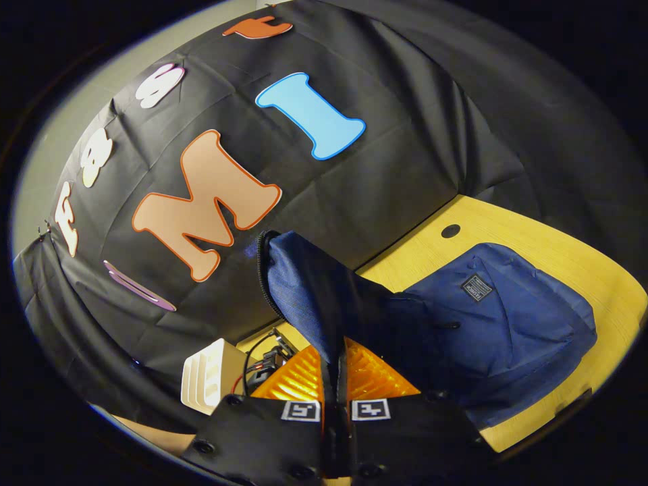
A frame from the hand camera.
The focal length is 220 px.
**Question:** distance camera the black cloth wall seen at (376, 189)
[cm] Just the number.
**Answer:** 35.7

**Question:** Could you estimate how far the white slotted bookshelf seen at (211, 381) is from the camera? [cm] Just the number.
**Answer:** 29.9

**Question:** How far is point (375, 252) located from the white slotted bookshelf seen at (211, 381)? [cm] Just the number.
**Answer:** 45.1

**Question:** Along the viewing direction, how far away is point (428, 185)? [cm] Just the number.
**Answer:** 36.9

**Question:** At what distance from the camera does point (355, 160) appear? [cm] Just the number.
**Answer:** 33.1

